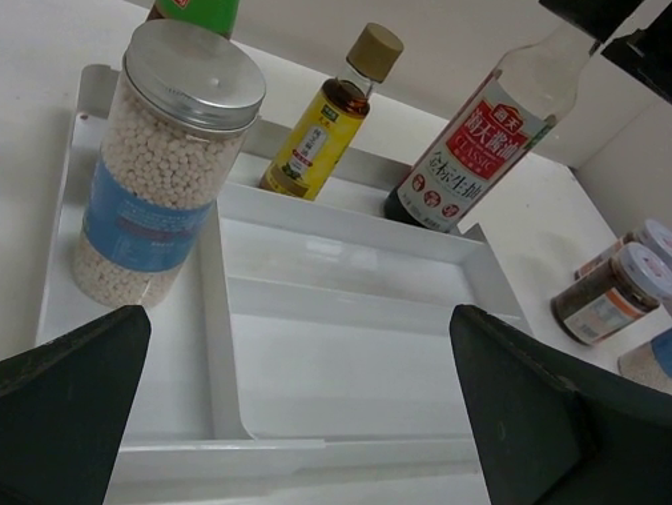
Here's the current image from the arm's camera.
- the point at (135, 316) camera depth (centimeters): 14.0
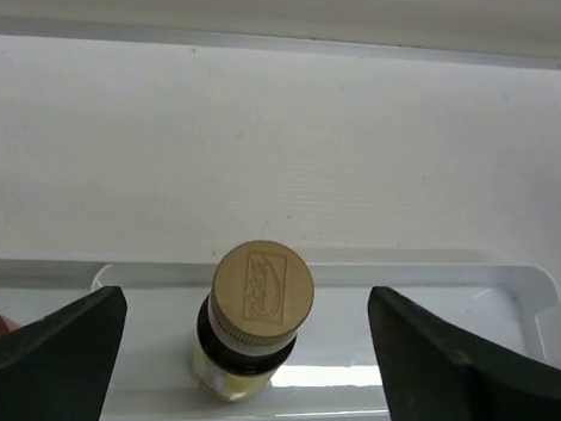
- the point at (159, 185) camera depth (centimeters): 30.5
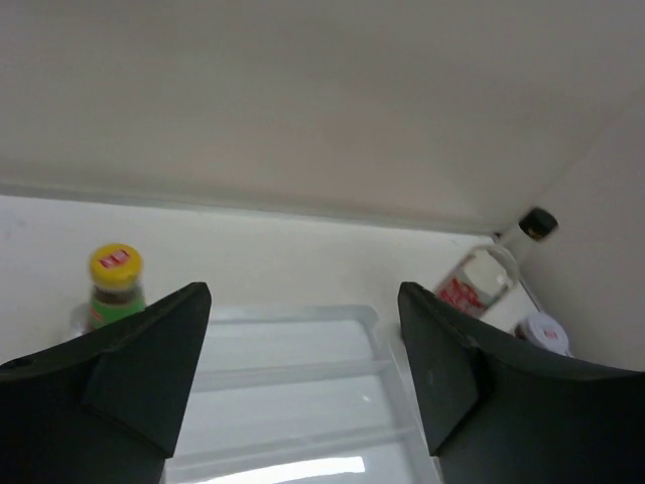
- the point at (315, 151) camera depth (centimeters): 58.5
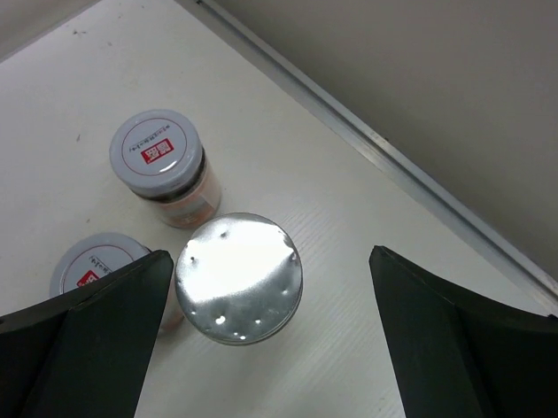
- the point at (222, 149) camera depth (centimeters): 34.3
